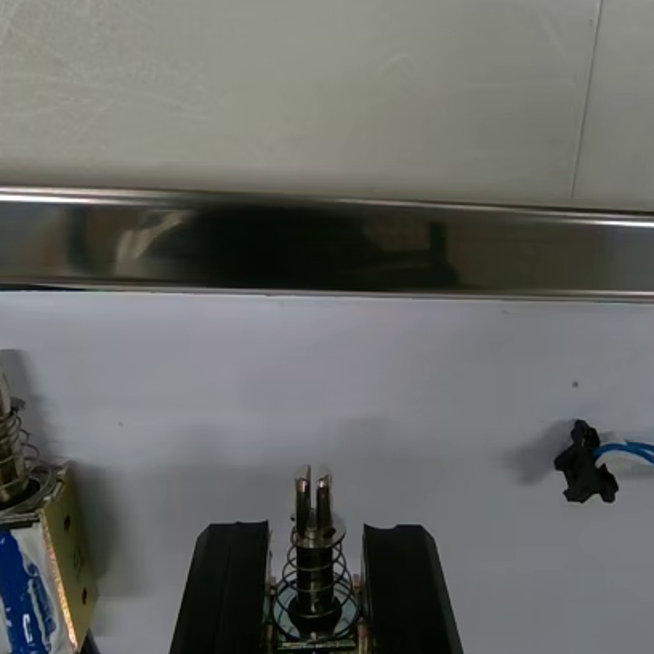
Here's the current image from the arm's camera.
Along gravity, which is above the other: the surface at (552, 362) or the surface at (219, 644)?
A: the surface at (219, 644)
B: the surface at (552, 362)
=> A
